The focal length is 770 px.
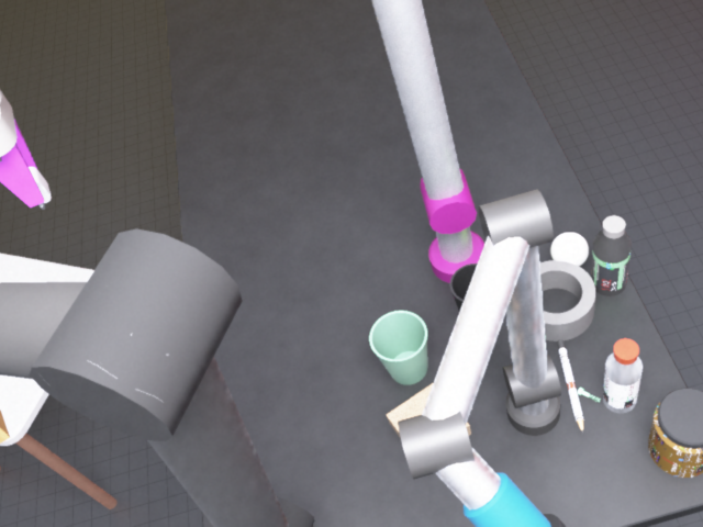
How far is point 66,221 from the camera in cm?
265.5

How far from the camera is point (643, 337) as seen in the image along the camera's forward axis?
110.0 cm

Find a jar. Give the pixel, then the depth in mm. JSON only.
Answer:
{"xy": [685, 433], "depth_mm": 903}

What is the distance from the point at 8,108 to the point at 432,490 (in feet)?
2.346

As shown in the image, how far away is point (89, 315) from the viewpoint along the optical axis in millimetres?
435

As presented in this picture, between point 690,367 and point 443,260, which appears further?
point 690,367

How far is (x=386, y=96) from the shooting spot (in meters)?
1.520

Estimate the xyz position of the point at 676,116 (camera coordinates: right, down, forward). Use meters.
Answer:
(1.006, -0.455, 2.351)

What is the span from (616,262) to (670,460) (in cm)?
28.3

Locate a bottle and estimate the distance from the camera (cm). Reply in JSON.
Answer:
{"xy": [622, 377], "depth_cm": 96.4}

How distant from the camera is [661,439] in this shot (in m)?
0.926

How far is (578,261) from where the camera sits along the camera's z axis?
116.0cm

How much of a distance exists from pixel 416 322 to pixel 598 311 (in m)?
0.279

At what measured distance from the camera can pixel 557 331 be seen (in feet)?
3.620

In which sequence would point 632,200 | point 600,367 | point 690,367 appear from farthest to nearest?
point 632,200 → point 690,367 → point 600,367

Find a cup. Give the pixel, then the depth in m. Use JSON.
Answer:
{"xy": [400, 344], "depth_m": 1.153}

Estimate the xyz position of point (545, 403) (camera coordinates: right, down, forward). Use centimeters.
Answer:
(25.8, 18.6, 101.6)

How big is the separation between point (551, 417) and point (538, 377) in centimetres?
10.3

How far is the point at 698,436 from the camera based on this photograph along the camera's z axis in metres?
0.897

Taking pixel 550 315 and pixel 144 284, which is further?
pixel 550 315
